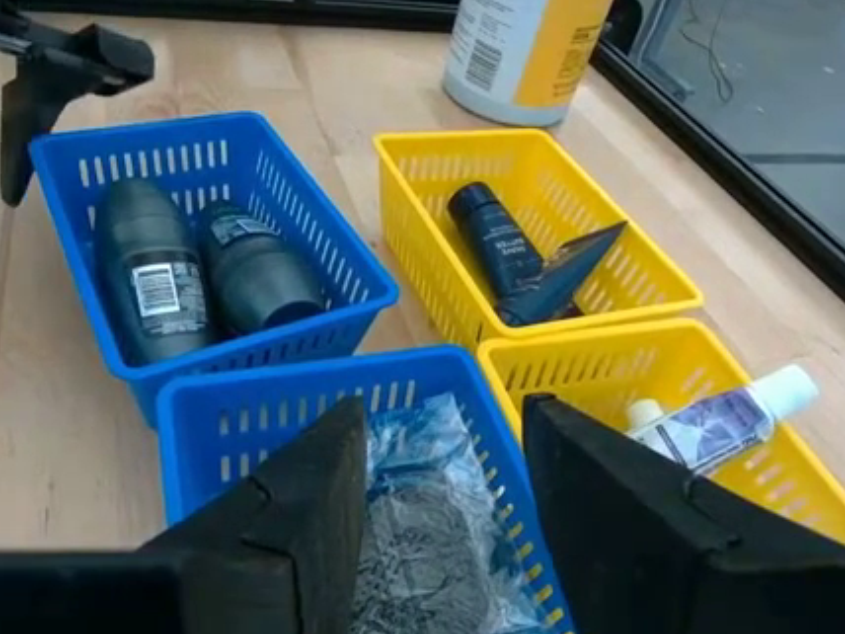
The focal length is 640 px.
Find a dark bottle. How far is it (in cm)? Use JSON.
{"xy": [267, 287], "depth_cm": 26.7}
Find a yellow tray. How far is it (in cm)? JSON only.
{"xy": [662, 360], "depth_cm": 28.5}
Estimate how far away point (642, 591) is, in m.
0.07
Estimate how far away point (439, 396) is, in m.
0.24
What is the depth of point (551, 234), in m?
0.37
